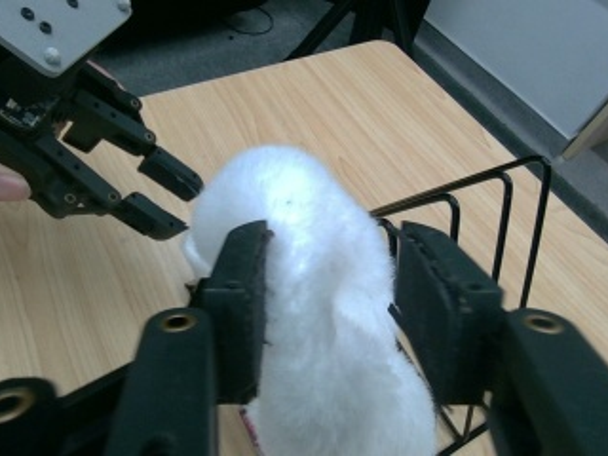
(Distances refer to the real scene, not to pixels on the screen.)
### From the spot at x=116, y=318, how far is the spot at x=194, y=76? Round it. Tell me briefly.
approx 127 cm

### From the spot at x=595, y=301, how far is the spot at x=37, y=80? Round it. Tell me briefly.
approx 43 cm

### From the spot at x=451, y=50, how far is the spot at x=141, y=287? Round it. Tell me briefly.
approx 157 cm

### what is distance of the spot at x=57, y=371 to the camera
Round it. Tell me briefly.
Somewhere near 27 cm.

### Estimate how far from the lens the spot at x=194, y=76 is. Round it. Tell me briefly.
Its depth is about 140 cm.

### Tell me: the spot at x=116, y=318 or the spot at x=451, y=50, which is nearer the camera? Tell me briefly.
The spot at x=116, y=318 is closer.

